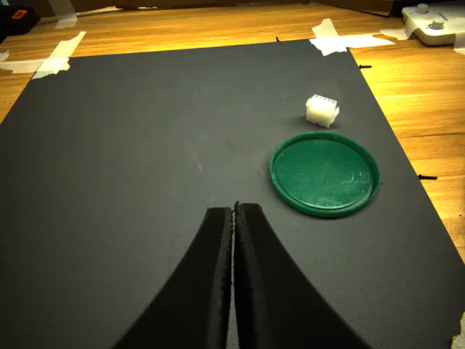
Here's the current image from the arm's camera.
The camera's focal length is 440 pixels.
1. I'm curious how wide the green lid is. Tell me briefly.
It measures about 8.0 cm.
2. I'm curious how wide the white terminal is. Tell me briefly.
It measures about 2.7 cm.
3. I want to know how far the white terminal located at (321,110) is from the green lid located at (325,173). Tell me briefly.
It's about 6.3 cm.
